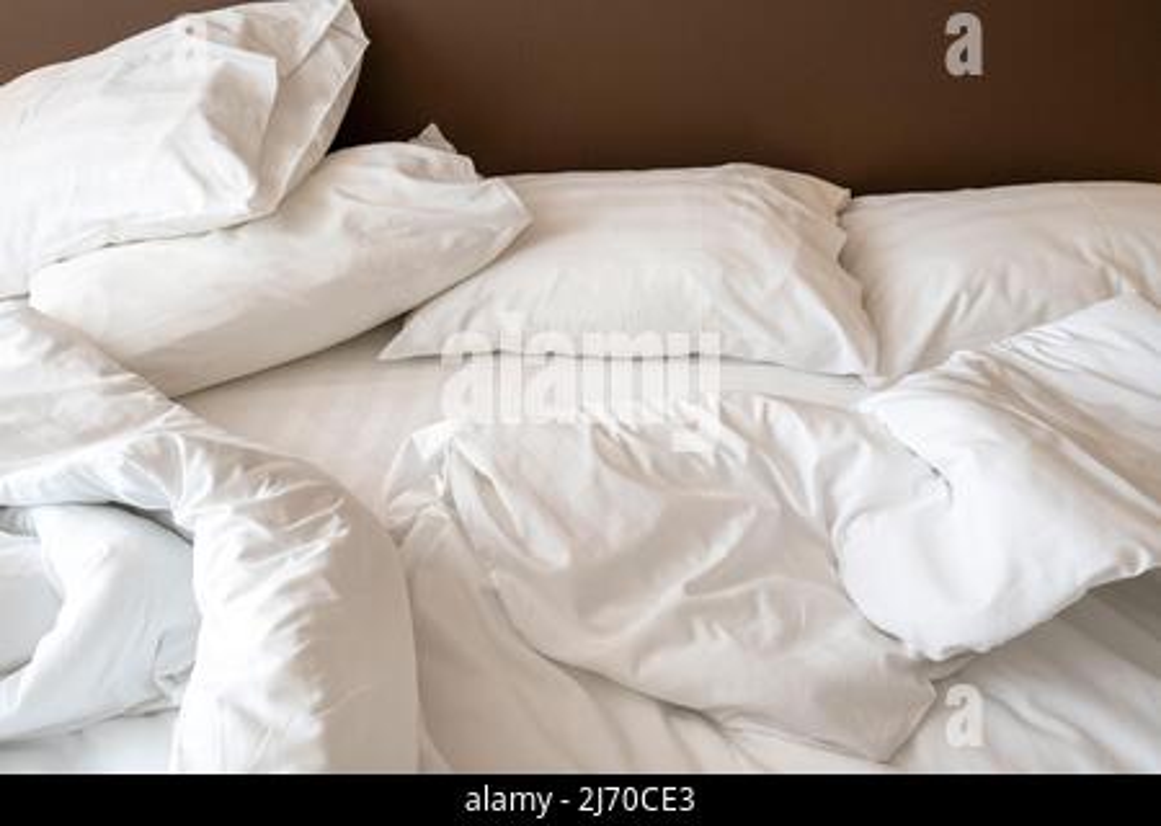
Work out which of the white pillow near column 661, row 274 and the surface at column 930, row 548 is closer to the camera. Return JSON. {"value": "surface at column 930, row 548"}
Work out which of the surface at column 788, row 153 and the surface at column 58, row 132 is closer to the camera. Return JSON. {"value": "surface at column 58, row 132"}
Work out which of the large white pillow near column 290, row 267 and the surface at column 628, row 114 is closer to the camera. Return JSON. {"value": "large white pillow near column 290, row 267"}
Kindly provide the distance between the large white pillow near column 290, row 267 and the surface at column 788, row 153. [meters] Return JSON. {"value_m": 0.89}
